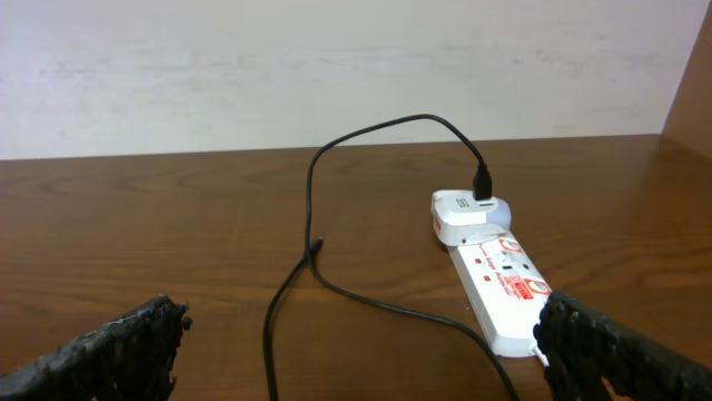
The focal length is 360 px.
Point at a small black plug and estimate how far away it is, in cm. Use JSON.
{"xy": [483, 179], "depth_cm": 34.3}
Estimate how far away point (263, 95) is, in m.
0.577
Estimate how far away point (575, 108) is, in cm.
61.0
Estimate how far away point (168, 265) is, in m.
0.376
